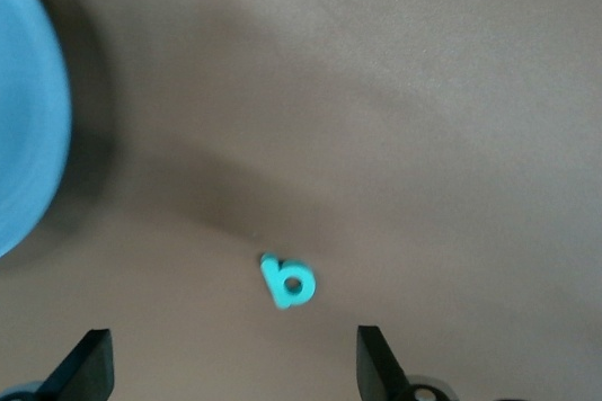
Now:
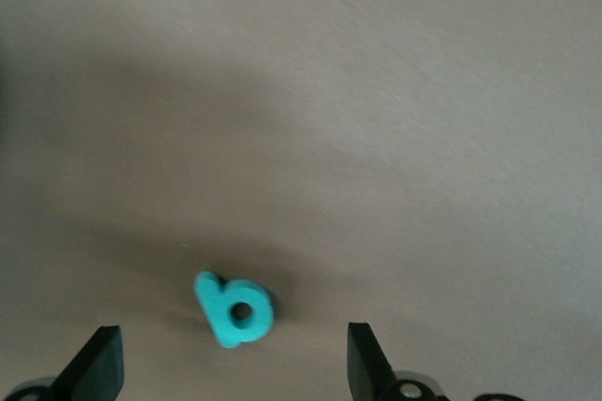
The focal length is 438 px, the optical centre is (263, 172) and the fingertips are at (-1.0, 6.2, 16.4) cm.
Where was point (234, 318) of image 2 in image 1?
[287, 288]
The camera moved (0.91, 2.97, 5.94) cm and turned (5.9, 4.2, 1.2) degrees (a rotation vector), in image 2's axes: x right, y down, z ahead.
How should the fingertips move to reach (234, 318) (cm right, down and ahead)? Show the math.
In image 1: (287, 288)
Lens distortion: small
With the camera's turn undone = (287, 288) rotated by (-5.9, -4.2, -1.2) degrees = (258, 337)
Disparity in x = 258 - 234 = 24 px
Pixels from centre = 258 - 263 = -5 px
Depth = (focal length · move right - pixels from centre · move ahead) / disparity = (438 · 0.91 - (-5) · 5.94) / 24 = (398.58 - (-29.7)) / 24 = 428.28 / 24 = 17.8 cm
Right of the camera = (x - centre x) · depth / focal length = (234 - 263) · 17.8 / 438 = -1.2 cm
Down from the camera = (y - centre y) · depth / focal length = (318 - 172) · 17.8 / 438 = 5.9 cm
Offset = (right, down, depth) - fingertips = (-1.2, 5.9, 17.8) - (-1.0, 6.2, 16.4) = (-0.2, -0.3, 1.4) cm
Is that point where the fingertips would close? maybe
